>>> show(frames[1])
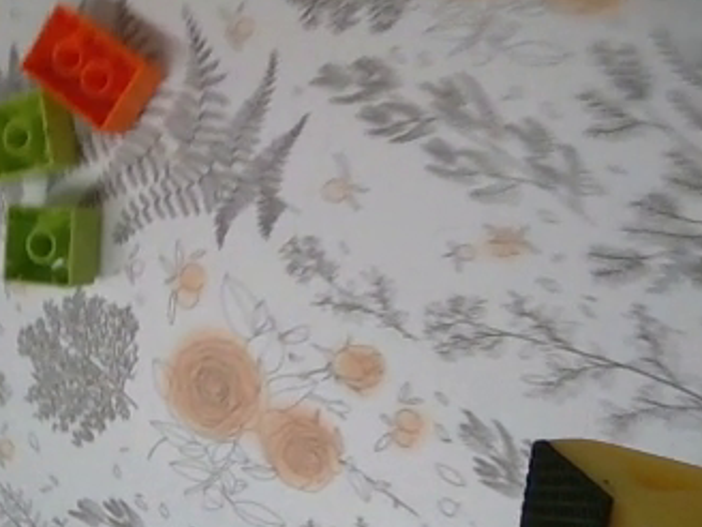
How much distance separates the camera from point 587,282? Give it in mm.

Approximately 300 millimetres

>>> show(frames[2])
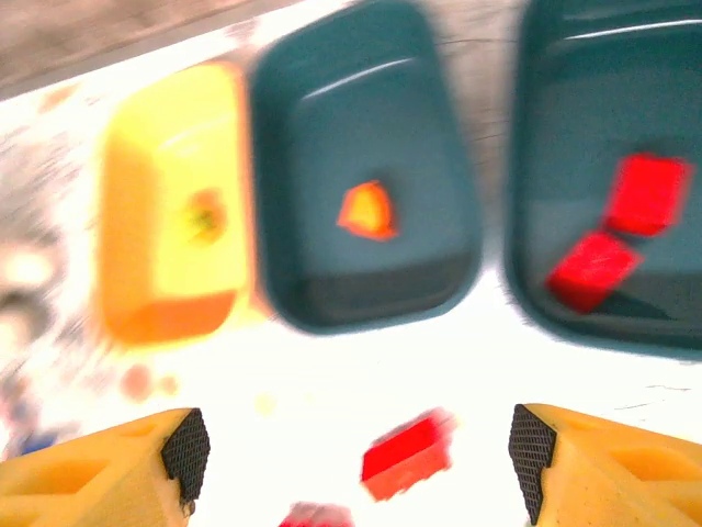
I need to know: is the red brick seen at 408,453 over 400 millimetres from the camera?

No

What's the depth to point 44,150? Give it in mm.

Approximately 546 millimetres

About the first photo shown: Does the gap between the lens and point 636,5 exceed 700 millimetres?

No

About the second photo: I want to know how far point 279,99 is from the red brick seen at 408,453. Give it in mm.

Approximately 302 millimetres

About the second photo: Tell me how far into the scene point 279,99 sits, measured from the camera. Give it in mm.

Approximately 374 millimetres

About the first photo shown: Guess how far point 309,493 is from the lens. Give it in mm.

Approximately 324 millimetres

